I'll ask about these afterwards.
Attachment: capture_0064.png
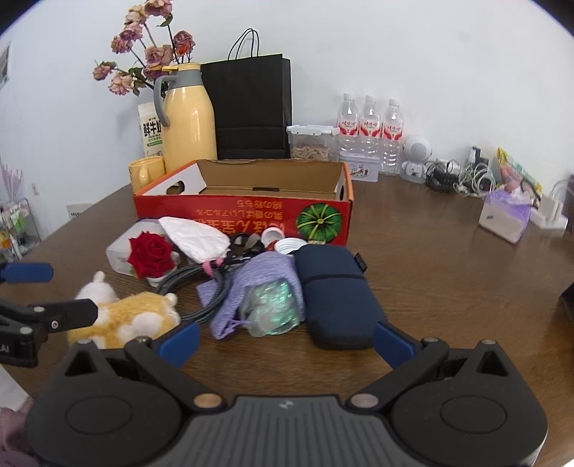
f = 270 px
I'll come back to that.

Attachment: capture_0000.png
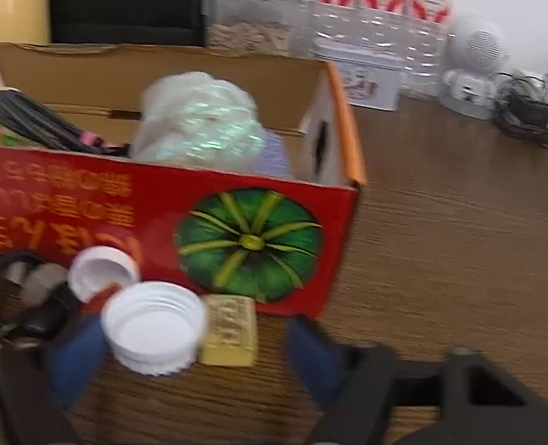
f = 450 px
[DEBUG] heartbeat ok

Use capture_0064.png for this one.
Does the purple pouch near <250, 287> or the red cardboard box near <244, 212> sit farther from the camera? the red cardboard box
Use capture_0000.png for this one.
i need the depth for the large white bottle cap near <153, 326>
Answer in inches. 6.7 inches
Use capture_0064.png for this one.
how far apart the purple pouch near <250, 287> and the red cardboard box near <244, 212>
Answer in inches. 6.2 inches
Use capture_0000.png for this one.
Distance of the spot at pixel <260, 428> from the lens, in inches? 6.1 inches
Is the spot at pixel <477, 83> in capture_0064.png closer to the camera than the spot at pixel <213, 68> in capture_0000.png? no
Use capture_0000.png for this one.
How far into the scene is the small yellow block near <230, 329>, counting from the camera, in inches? 7.0 inches
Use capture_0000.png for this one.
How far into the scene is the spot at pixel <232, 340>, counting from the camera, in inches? 6.9 inches
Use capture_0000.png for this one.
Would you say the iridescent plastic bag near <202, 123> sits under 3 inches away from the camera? no
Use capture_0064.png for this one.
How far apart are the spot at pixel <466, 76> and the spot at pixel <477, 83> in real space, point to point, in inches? 1.6 inches
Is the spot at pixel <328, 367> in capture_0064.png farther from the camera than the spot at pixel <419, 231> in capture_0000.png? no
